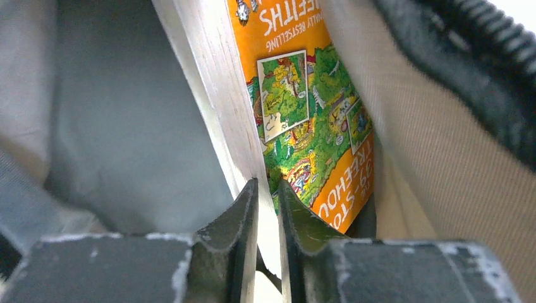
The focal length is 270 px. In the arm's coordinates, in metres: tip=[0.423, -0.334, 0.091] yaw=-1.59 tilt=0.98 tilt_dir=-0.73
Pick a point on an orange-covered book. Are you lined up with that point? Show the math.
Orange-covered book: at (297, 125)
Spot straight below the gripper: (198, 163)
Offset right in the picture ≈ 0.023 m
Offset up in the picture ≈ 0.031 m
Picture right, in the arm's axes = (cos(yaw), sin(yaw)) = (cos(-1.59), sin(-1.59)) = (-0.019, -1.000)
Picture up, in the arm's axes = (-sin(yaw), cos(yaw)) = (1.000, -0.019)
Move = offset right · picture right + offset up · picture up = 0.023 · (-0.019, -1.000) + 0.031 · (1.000, -0.019) = (0.031, -0.024) m
Target = tip + move = (0.423, -0.334) + (0.031, -0.024) = (0.454, -0.358) m
Length of the move = √(0.031² + (-0.024)²) = 0.039 m
Lined up (within 0.02 m)? 0.039 ≥ 0.02, so no
